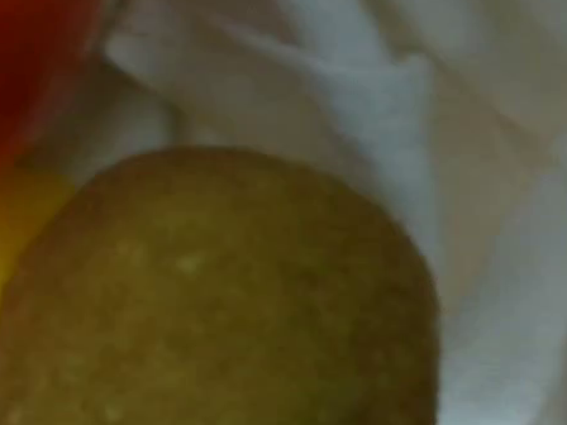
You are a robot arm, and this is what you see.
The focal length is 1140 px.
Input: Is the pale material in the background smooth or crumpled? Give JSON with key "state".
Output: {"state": "crumpled"}
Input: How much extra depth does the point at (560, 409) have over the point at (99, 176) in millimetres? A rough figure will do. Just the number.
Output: 74
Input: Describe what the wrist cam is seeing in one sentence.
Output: A blurry close-up of a rounded brownish-green object against crumpled whitish material, with a bit of red and yellow at the left edge.
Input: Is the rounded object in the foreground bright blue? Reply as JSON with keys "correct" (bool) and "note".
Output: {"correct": false, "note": "it's brownish-green, not bright blue"}
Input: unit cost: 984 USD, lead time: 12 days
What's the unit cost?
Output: 984 USD
